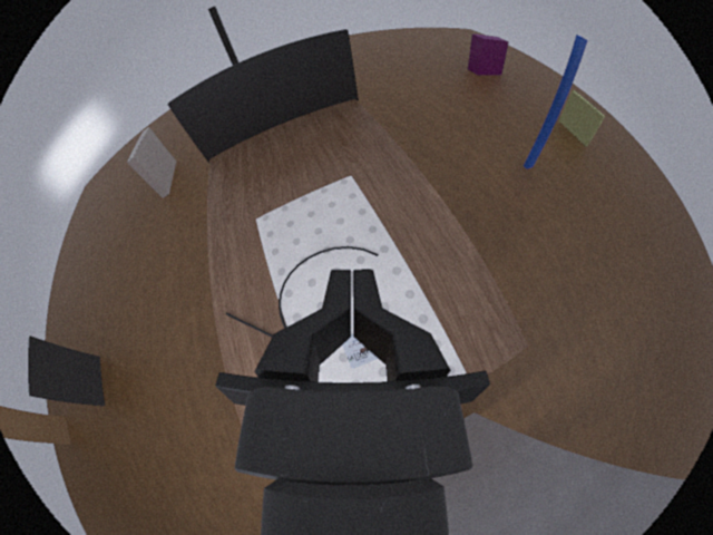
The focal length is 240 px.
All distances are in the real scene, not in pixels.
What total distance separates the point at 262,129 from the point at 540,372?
4.787 feet

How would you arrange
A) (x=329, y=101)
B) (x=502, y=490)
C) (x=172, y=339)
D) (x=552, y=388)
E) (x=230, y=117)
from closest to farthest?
(x=502, y=490) < (x=230, y=117) < (x=329, y=101) < (x=552, y=388) < (x=172, y=339)

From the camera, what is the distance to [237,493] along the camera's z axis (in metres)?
0.711

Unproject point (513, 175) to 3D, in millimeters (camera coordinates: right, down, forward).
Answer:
(979, -575, 1230)

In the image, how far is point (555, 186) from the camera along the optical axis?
1.169 m

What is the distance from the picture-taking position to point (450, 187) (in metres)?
1.231

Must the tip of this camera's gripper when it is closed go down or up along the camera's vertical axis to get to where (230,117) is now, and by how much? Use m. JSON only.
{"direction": "up", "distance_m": 0.462}

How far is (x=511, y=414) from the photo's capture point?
0.754m

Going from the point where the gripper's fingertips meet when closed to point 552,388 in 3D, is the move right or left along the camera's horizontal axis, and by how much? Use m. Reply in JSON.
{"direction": "right", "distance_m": 0.890}

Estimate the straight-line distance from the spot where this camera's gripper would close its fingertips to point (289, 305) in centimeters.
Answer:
33.8

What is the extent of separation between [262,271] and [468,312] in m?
0.392

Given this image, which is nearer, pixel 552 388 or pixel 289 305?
pixel 289 305

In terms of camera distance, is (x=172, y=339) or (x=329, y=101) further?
(x=172, y=339)

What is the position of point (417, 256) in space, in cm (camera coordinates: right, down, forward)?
(11.0, -1.9, 43.2)

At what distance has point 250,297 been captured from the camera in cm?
44.0

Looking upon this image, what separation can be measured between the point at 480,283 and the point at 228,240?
20.98 inches

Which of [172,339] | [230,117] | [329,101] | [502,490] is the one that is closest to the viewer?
[502,490]

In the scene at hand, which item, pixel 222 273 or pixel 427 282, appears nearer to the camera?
pixel 427 282

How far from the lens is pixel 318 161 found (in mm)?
566

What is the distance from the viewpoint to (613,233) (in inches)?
38.65

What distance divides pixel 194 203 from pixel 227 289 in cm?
145.8

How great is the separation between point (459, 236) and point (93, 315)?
273.1 cm

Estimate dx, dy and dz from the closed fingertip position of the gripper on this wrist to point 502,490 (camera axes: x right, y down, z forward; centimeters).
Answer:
(27.8, 41.3, 14.6)

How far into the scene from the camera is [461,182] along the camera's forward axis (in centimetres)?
124.0

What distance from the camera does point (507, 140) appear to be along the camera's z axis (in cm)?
136.3

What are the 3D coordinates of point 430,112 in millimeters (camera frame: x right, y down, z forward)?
(571, -1197, 1552)

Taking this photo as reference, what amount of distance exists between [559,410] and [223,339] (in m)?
1.335
